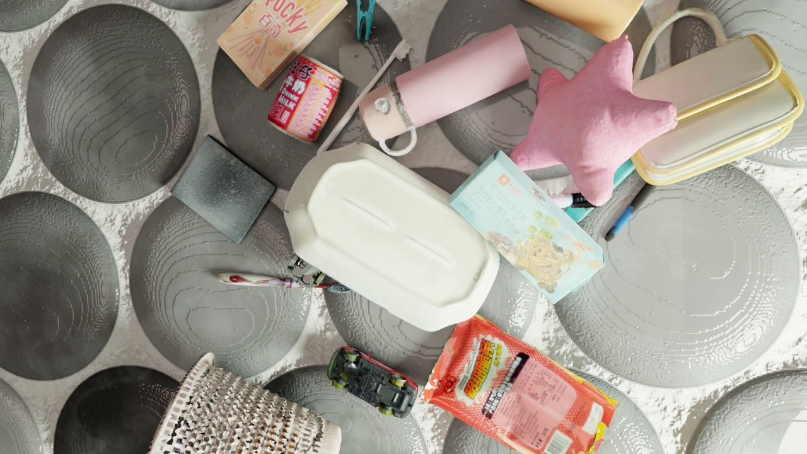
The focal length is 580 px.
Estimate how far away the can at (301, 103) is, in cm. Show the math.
Endpoints: (323, 63), (289, 135)
Physical size ≈ 9.8 cm
Apparent size = √((323 - 289)² + (135 - 63)²) = 80 px
Distance = focal length · physical size / apparent size = 580 · 9.8 / 80 = 71.0 cm
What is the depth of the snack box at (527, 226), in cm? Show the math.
Endpoints: (472, 173), (584, 284)
Physical size ≈ 17.9 cm
Apparent size = √((584 - 472)² + (284 - 173)²) = 158 px
Distance = focal length · physical size / apparent size = 580 · 17.9 / 158 = 65.7 cm
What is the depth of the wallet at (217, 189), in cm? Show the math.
Endpoints: (188, 163), (258, 217)
Physical size ≈ 11.7 cm
Apparent size = √((258 - 188)² + (217 - 163)²) = 88 px
Distance = focal length · physical size / apparent size = 580 · 11.7 / 88 = 77.1 cm
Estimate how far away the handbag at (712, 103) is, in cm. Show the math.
Endpoints: (688, 7), (688, 178)
Physical size ≈ 18.5 cm
Apparent size = 178 - 7 = 171 px
Distance = focal length · physical size / apparent size = 580 · 18.5 / 171 = 62.7 cm
